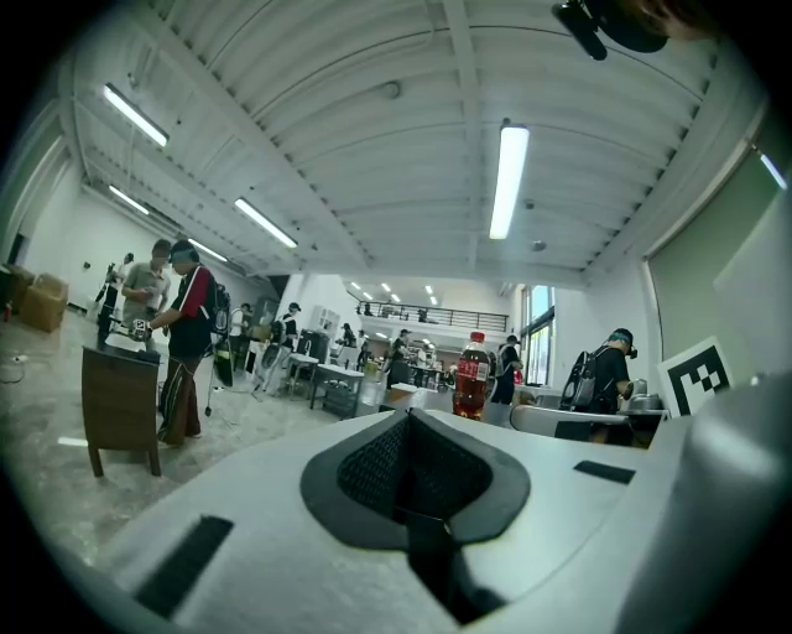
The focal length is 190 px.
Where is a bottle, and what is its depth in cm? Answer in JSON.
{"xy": [470, 377], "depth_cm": 32.7}
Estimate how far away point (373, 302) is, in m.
5.153
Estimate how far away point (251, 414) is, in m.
1.953
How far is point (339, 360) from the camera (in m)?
3.580
